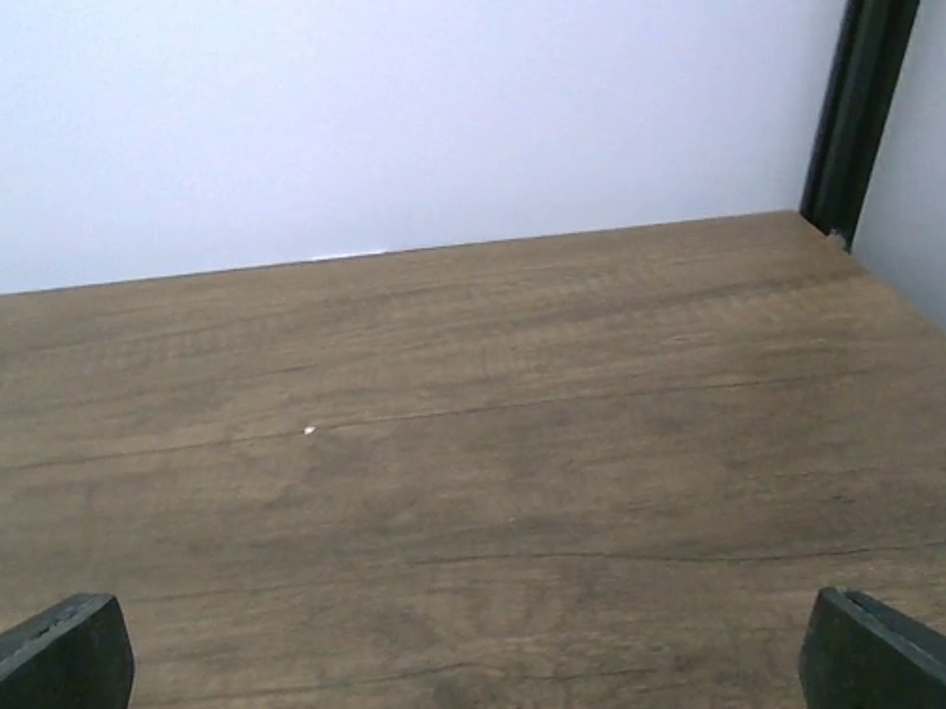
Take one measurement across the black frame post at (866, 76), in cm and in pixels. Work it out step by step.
Physical size ≈ 3.7 cm
Endpoints: (831, 66), (894, 84)
Size in the image = √((894 - 831)² + (84 - 66)²) = 66 px
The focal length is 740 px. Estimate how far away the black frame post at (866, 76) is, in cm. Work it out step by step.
Distance from the camera = focal length × physical size / size in the image = 740 × 3.7 / 66 = 41.5 cm
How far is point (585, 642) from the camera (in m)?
0.225
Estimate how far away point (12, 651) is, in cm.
7.5
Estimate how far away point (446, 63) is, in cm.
42.8
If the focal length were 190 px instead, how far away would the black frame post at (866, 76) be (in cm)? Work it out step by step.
Distance from the camera = focal length × physical size / size in the image = 190 × 3.7 / 66 = 10.7 cm
